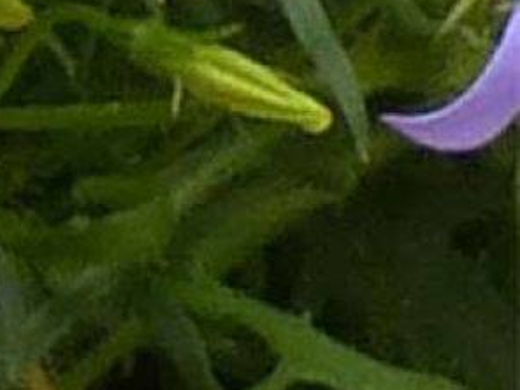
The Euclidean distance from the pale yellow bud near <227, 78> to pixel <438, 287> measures 3.7 cm.
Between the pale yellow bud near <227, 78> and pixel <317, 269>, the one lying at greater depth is pixel <317, 269>.
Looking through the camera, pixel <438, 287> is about 25.1 cm away.
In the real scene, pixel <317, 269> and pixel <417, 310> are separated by 0.6 cm, point to point.
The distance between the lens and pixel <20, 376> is 23.0 cm.
